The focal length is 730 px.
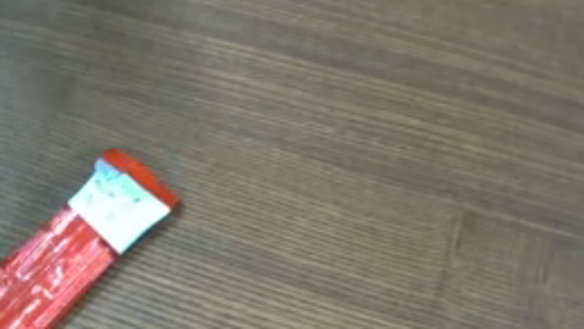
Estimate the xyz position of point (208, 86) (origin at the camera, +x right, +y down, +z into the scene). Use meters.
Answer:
(-0.034, -0.031, 0.296)

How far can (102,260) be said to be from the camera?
0.834ft

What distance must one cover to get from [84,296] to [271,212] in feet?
0.253

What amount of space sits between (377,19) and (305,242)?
104 mm

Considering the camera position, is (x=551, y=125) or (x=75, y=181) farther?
(x=551, y=125)

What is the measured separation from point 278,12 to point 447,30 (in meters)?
0.073

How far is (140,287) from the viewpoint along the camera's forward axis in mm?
266

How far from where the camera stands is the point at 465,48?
321 millimetres

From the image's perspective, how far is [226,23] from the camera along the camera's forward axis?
1.006 ft

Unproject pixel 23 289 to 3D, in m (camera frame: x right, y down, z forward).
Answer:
(-0.094, 0.044, 0.247)

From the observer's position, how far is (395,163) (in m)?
0.298

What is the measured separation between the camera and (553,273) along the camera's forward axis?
0.294 meters

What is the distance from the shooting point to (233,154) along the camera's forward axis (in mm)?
288

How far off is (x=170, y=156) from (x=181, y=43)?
0.161ft

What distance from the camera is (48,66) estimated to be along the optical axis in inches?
11.34

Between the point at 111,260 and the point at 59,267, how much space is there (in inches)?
0.71

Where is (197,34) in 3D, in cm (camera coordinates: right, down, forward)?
(-4.0, -5.3, 30.3)

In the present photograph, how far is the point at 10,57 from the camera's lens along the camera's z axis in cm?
28.7

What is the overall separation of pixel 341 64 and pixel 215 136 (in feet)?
0.204
